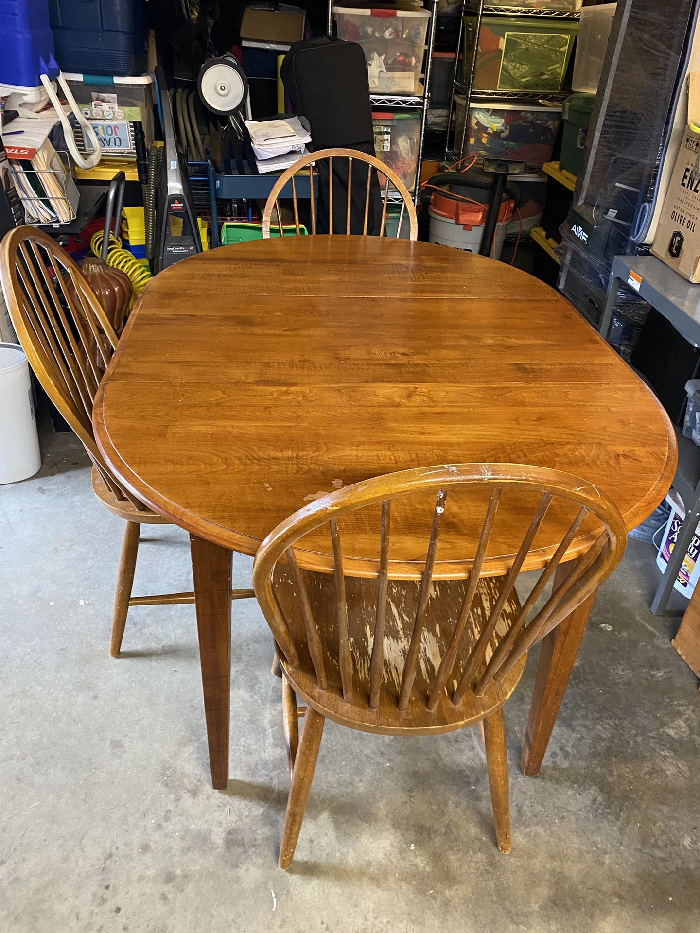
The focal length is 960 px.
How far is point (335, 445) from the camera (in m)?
1.879
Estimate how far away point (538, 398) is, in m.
2.022
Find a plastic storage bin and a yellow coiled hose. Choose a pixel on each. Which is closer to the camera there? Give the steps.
Plastic storage bin: pixel (518, 52), depth: about 384.1 cm
Yellow coiled hose: pixel (122, 261), depth: about 331.5 cm
Comparison: 331.5 < 384.1
Closer: yellow coiled hose
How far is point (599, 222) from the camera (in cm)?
318.9
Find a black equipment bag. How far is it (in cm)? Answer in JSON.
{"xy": [336, 123], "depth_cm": 333.0}
